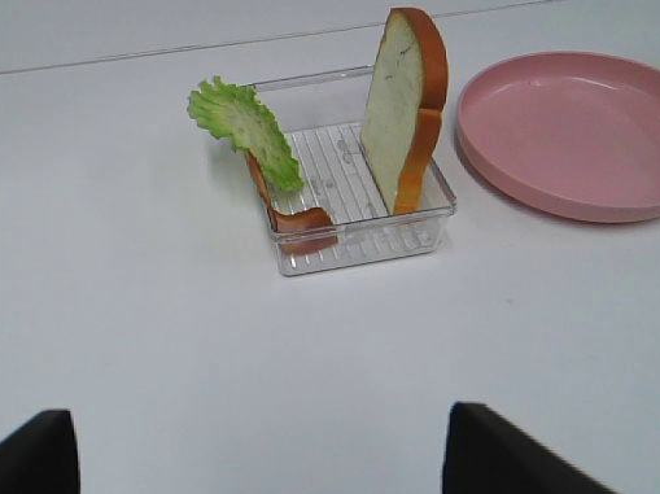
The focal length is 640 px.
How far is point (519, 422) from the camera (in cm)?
39.1
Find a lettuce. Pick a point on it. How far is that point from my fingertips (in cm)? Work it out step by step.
Where the fingertips would meet: pixel (257, 451), depth ≈ 12.1 cm
Lettuce: pixel (230, 110), depth ≈ 51.2 cm
Ahead = object depth - fingertip depth = 51.2 - 12.1 = 39.1 cm
Right of the fingertips ≈ -2.2 cm
Down from the fingertips ≈ -16.9 cm
Straight-line distance = sqrt(ahead^2 + right^2 + down^2) = sqrt(39.1^2 + (-2.2)^2 + (-16.9)^2) = 42.7 cm
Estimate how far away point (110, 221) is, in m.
0.524
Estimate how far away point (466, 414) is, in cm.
11.1
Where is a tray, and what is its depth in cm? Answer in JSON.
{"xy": [319, 106], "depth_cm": 57.8}
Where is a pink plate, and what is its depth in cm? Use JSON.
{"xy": [569, 130], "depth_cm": 56.6}
